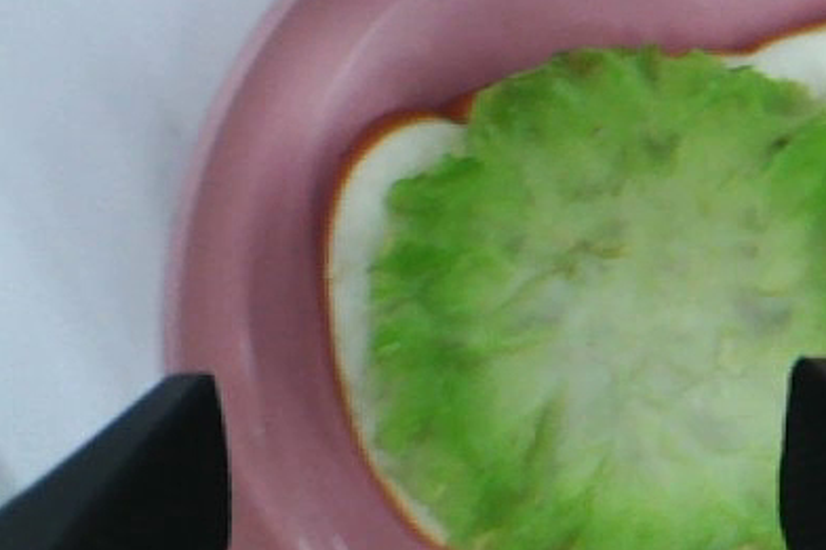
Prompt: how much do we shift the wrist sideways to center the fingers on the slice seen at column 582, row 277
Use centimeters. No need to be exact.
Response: My estimate is 2 centimetres right.

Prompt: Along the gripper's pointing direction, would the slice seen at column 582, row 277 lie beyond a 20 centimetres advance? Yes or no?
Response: No

